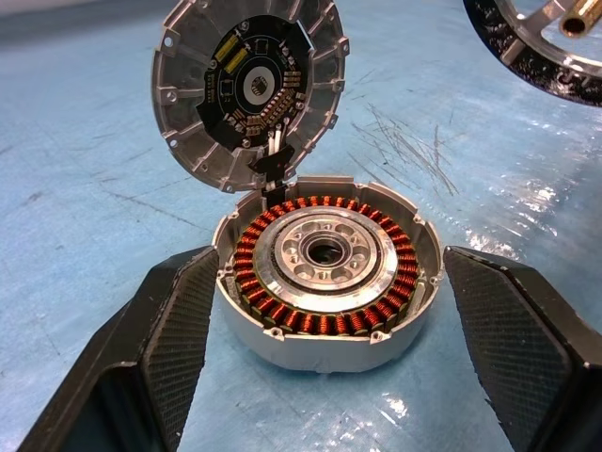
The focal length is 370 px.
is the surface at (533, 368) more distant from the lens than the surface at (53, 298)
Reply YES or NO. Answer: NO.
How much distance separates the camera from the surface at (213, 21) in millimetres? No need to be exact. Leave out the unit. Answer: 116
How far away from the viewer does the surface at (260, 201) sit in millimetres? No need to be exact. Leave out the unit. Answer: 172
